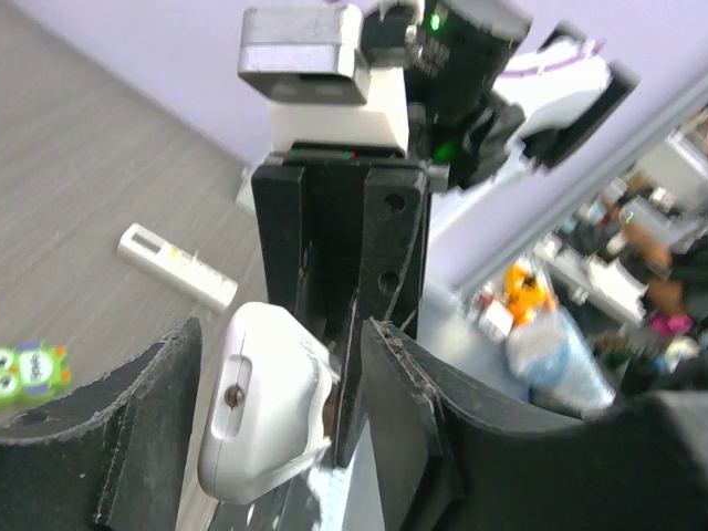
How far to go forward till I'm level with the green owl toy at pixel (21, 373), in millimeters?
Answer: Looks like 109 mm.
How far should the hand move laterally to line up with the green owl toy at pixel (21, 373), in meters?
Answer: For the green owl toy at pixel (21, 373): 0.232 m to the left.
